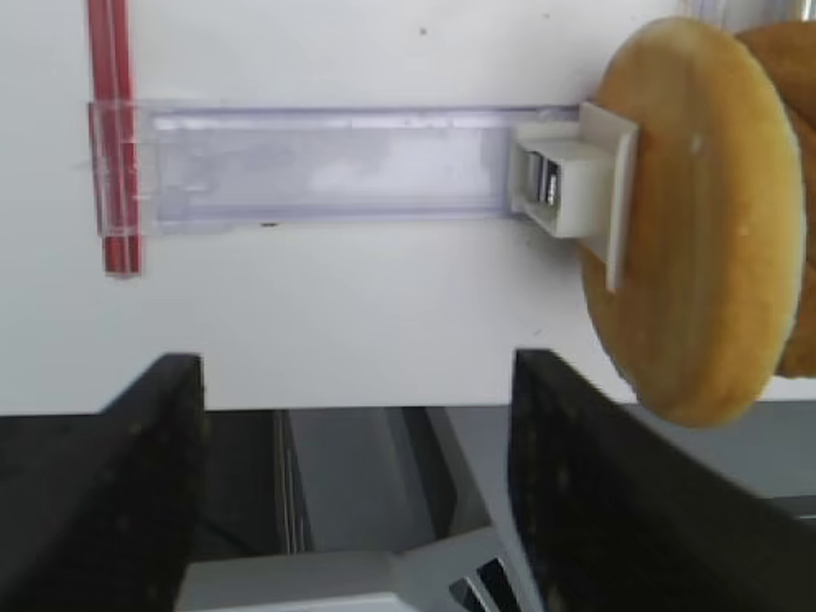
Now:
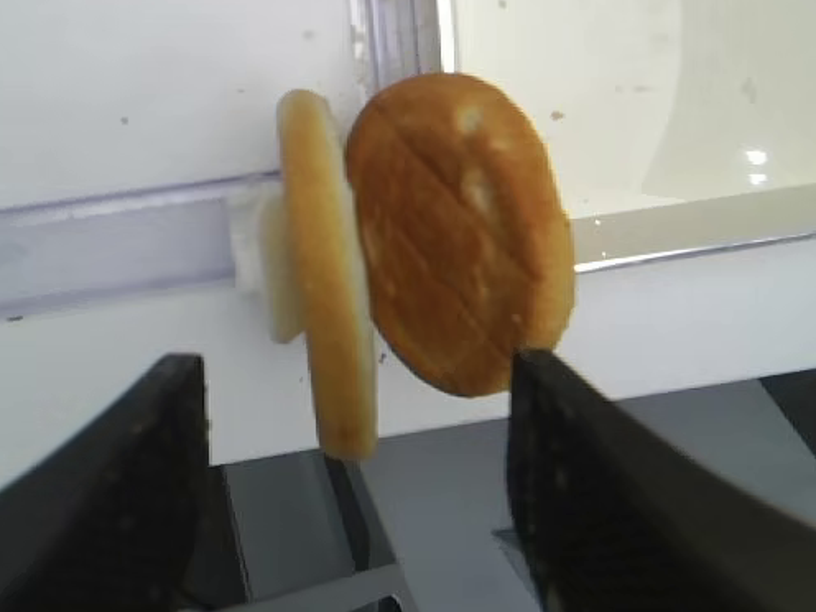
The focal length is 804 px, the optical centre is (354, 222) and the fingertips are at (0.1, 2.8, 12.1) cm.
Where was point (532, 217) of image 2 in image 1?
out of view
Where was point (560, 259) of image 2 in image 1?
out of view
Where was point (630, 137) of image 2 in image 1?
out of view
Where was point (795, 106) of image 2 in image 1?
out of view
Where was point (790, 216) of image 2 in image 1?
out of view
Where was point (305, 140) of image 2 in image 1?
[740, 71]
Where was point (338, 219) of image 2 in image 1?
[787, 164]
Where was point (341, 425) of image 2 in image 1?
[730, 389]
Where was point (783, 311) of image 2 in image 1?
out of view
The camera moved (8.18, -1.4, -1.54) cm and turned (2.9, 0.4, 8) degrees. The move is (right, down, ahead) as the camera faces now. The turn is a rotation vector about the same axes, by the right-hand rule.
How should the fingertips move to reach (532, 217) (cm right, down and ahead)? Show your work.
In image 1: out of view, so can't triangulate
Estimated depth: about 18.4 cm
Right of the camera = (x - centre x) * depth / focal length = (532 - 354) * 18.4 / 804 = 4.1 cm
Down from the camera = (y - centre y) * depth / focal length = (217 - 222) * 18.4 / 804 = -0.1 cm
From the fingertips = (right, down, depth) - fingertips = (4.1, -0.1, 18.4) - (0.1, 2.8, 12.1) = (4.0, -2.9, 6.3) cm
Would the fingertips close on that exact spot? no
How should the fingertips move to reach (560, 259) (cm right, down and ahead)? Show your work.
In image 1: out of view, so can't triangulate
Estimated depth: about 18.5 cm
Right of the camera = (x - centre x) * depth / focal length = (560 - 354) * 18.5 / 804 = 4.7 cm
Down from the camera = (y - centre y) * depth / focal length = (259 - 222) * 18.5 / 804 = 0.9 cm
From the fingertips = (right, down, depth) - fingertips = (4.7, 0.9, 18.5) - (0.1, 2.8, 12.1) = (4.6, -1.9, 6.4) cm
Would the fingertips close on that exact spot? no
